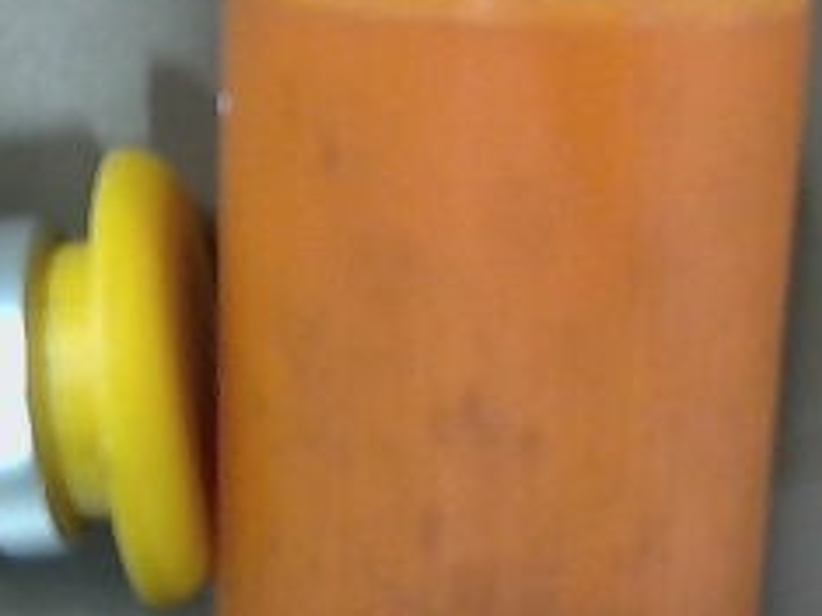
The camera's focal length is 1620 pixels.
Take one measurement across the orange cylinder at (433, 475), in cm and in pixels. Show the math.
Real size ~ 4.3 cm
Edge pixels: (221, 470), (766, 484)
Size in pixels = sqrt((766 - 221)**2 + (484 - 470)**2) = 545 px
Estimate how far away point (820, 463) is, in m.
0.204
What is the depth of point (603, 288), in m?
0.114
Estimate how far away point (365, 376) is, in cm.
11.7
